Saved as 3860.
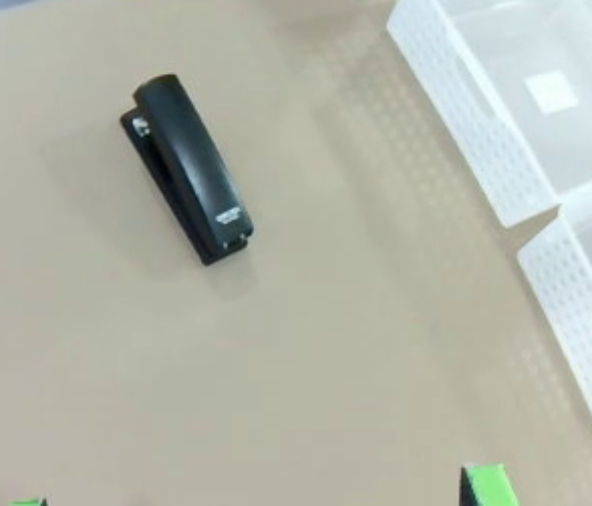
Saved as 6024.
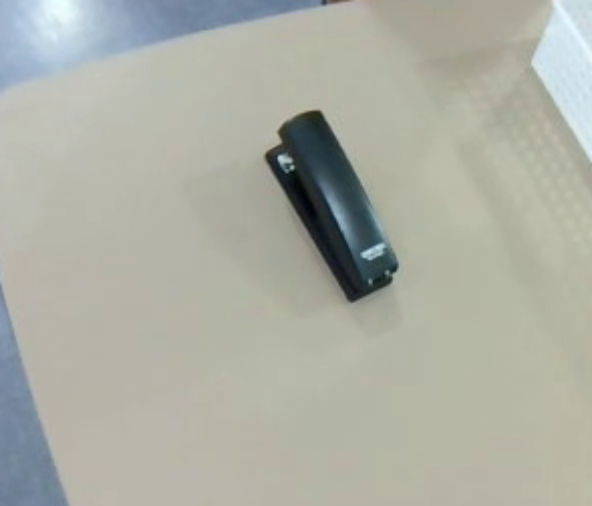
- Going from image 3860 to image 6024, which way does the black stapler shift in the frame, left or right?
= right
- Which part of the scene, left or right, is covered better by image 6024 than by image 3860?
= left
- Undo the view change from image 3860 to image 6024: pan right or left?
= right
